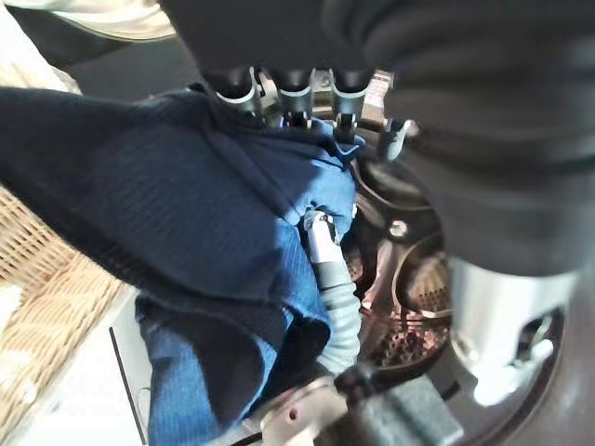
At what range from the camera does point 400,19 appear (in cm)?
5.8

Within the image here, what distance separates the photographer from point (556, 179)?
63 millimetres

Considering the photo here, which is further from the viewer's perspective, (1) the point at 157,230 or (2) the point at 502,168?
(1) the point at 157,230

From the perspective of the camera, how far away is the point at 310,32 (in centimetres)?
6.7

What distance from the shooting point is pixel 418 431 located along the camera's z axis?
130 mm

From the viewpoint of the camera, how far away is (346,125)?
0.512 feet

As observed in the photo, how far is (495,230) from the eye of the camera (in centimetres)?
8.4

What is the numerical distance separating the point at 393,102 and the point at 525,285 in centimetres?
6.7

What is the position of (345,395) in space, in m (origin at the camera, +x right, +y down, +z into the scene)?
(0.019, 0.074, 0.139)

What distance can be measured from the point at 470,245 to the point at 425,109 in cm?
4.6

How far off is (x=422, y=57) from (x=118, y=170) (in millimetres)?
120

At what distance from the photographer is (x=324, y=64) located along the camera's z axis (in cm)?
7.7

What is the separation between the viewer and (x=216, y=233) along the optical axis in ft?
0.441

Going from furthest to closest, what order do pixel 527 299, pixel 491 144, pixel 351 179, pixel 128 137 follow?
1. pixel 351 179
2. pixel 128 137
3. pixel 527 299
4. pixel 491 144

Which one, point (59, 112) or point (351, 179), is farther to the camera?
point (351, 179)

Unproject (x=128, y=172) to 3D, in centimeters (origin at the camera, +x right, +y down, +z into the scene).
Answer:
(-7.4, -2.9, 12.4)

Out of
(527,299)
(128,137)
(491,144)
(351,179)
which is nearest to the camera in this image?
(491,144)

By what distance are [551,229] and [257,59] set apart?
0.290ft

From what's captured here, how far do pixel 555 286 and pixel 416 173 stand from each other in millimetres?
52

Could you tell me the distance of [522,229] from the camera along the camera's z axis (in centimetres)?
7.7

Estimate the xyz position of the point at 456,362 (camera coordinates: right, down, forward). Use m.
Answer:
(0.061, 0.049, 0.116)

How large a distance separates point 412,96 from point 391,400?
0.127 metres

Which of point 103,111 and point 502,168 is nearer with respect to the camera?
point 502,168
